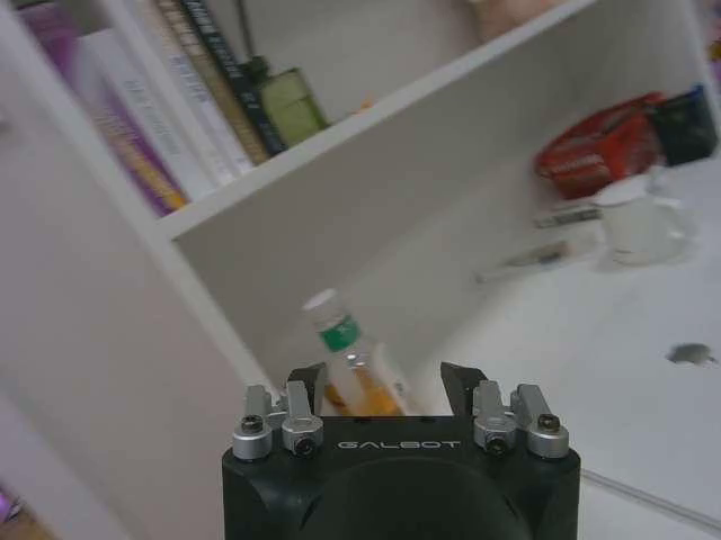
depth from camera for the surface at (x=367, y=375)
Measure in millimeters. Digits only.
=> 432
depth from camera for the surface at (x=288, y=309)
Measure in millimeters. Digits only.
=> 638
depth from camera for the surface at (x=512, y=81)
Measure in millimeters. Digits only.
=> 829
